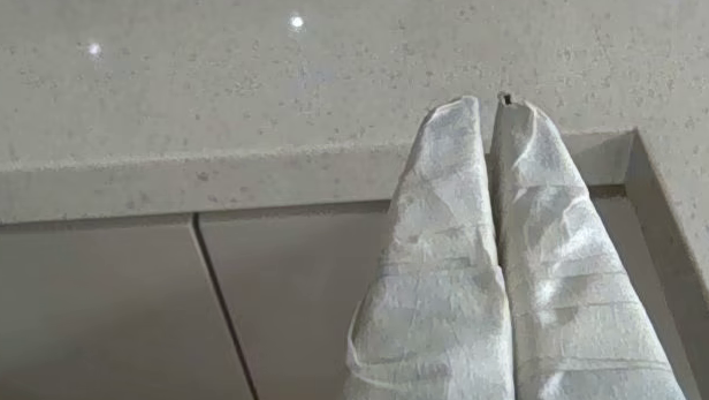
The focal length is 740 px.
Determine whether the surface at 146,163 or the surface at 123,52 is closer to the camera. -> the surface at 146,163
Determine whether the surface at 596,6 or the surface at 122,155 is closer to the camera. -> the surface at 122,155
